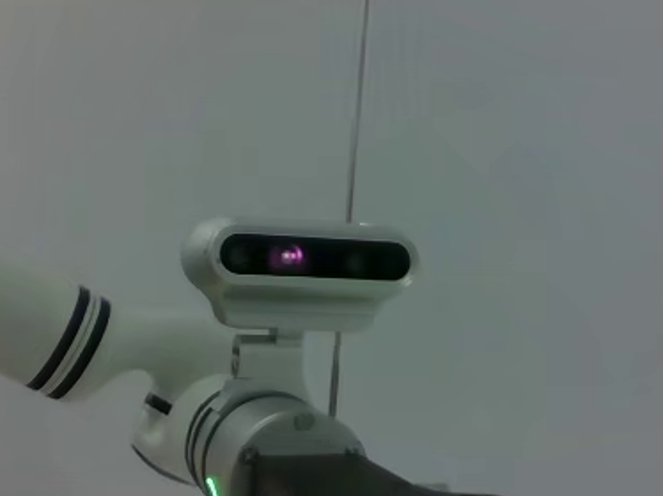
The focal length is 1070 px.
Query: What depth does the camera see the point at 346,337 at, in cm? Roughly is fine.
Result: It's about 79 cm away.
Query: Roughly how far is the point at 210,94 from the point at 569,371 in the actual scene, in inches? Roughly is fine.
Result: I'd say 13 in.
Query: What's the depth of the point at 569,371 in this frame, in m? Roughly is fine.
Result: 0.81 m.
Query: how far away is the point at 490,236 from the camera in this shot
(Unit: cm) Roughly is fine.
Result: Roughly 79 cm.
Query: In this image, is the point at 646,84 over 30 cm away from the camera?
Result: Yes
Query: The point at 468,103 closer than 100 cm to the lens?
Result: Yes
